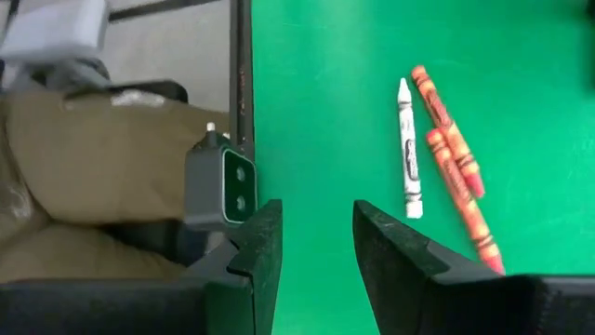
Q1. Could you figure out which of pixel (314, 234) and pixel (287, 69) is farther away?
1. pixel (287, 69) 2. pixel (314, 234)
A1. 1

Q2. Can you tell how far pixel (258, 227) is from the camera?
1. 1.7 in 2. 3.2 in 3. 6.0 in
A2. 2

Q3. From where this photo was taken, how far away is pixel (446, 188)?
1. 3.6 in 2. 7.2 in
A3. 2

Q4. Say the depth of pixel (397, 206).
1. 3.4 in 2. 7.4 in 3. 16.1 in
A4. 2

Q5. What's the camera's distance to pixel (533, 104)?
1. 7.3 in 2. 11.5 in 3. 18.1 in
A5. 1

